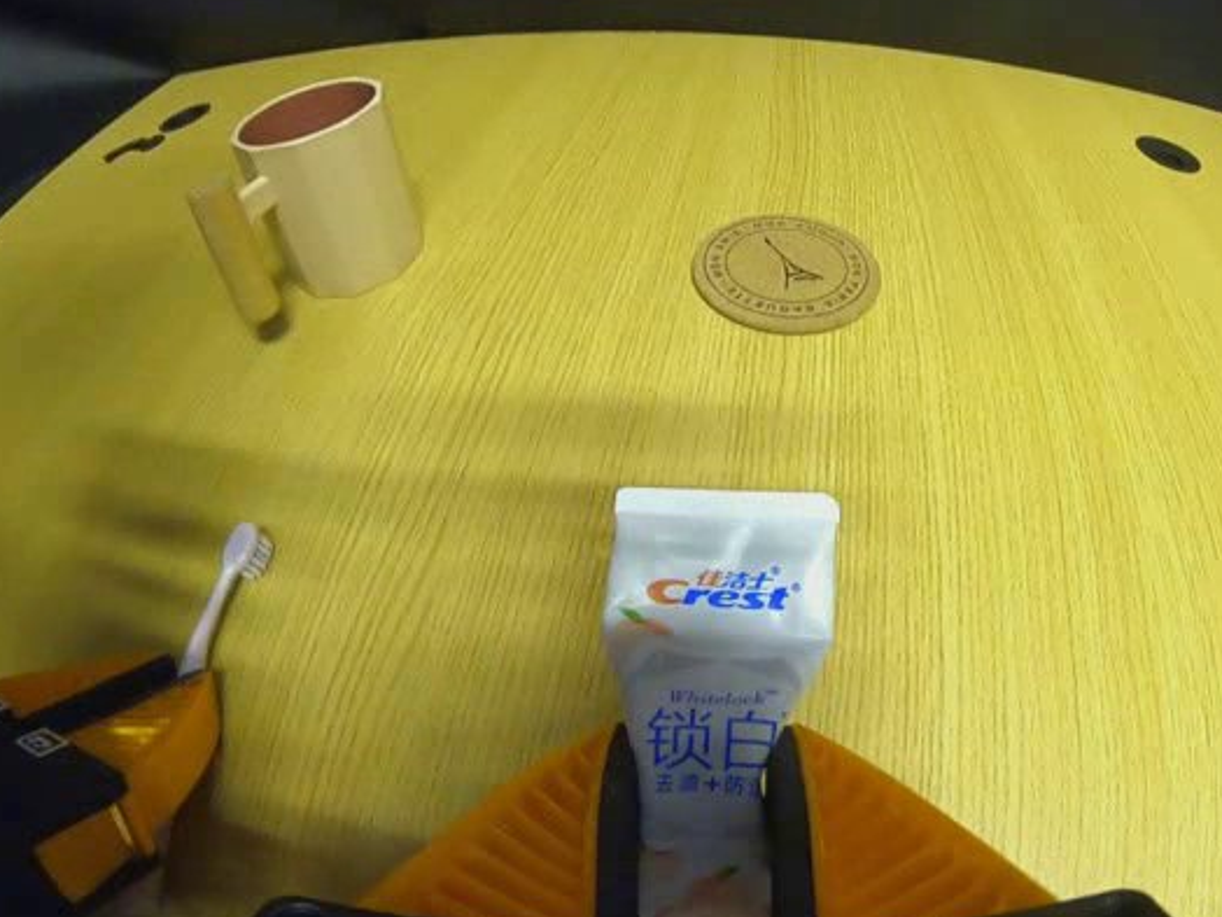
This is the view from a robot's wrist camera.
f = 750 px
Input: If this photo were printed on thin paper, held up to a light and viewed from the back, on which side would the cup near (325,178) be: left or right?
A: right
B: left
Output: A
Input: Which edge of the image, right or left, should be trimmed inward to remove the cup near (325,178) while keeping the toothpaste near (719,621)?
A: right
B: left
Output: B
Input: Would `dist(the cup near (325,178)) > dist(the toothpaste near (719,621))` evaluate to true, with dist measured from the camera?
A: yes
B: no
Output: A
Input: With +z pointing forward from the camera, does the cup near (325,178) have the greater z coordinate compared with the toothpaste near (719,621)?
A: no
B: yes
Output: B
Input: Calling sorted(objects, key=lambda o: o.y) on pixel coordinates with y pointing down, which is first, the toothpaste near (719,621) or the cup near (325,178)?
A: the toothpaste
B: the cup
Output: B
Input: Which of the toothpaste near (719,621) or the cup near (325,178) sits with a smaller gap to the image's upper border?
A: the toothpaste
B: the cup
Output: B
